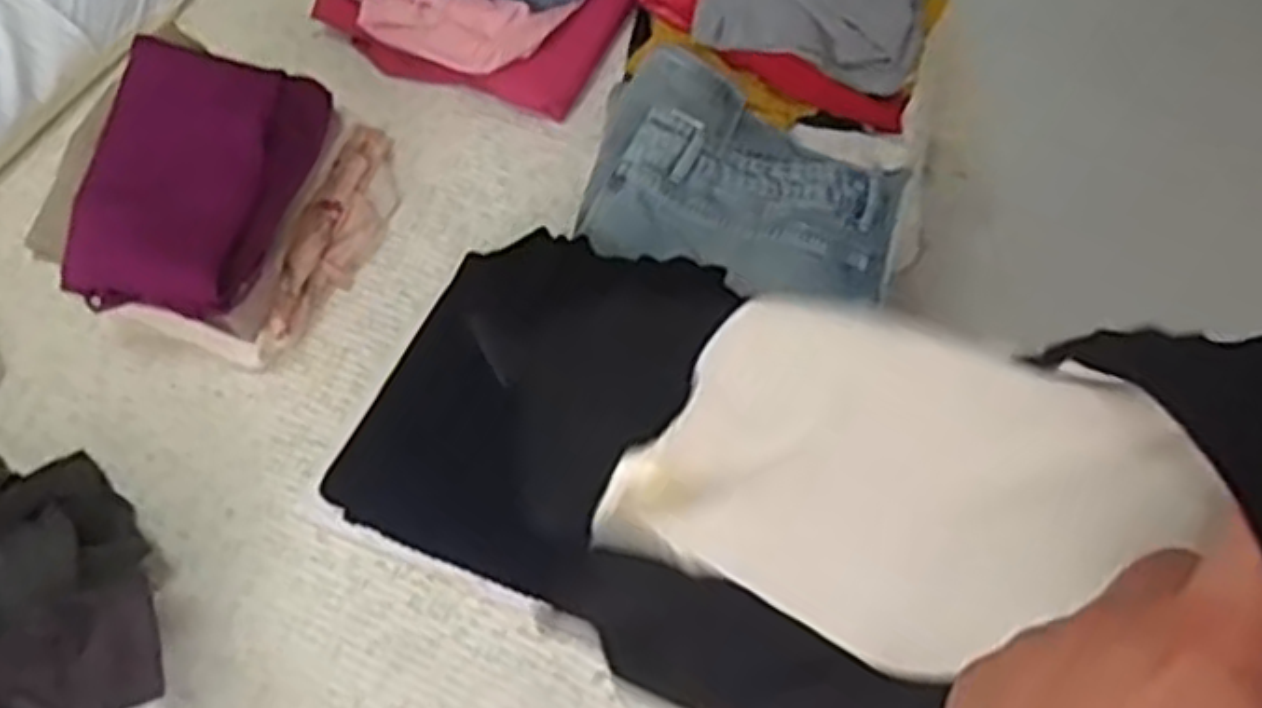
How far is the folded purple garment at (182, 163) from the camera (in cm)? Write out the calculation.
Edges: (206, 51), (108, 309)
Actual size: about 23.9 cm
Size in pixels = sqrt((206 - 108)^2 + (309 - 51)^2) = 276 px
Focal length: about 1120 px
Distance from the camera = focal length * actual size / size in pixels = 1120 * 23.9 / 276 = 97.0 cm
